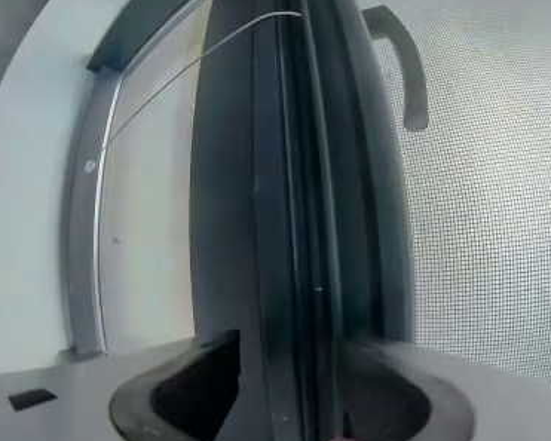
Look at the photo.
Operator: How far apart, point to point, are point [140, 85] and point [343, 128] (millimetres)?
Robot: About 665 millimeters apart.
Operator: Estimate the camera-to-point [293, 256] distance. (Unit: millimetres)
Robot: Depth: 112 millimeters.
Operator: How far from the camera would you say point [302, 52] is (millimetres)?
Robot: 125 millimeters or so.
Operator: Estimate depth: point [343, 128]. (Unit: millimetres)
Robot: 114 millimeters, roughly.
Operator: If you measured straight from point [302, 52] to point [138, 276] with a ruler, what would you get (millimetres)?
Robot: Looks like 475 millimeters.
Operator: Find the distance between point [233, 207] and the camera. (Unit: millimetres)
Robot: About 133 millimeters from the camera.
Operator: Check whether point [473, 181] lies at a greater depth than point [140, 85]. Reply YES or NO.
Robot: NO
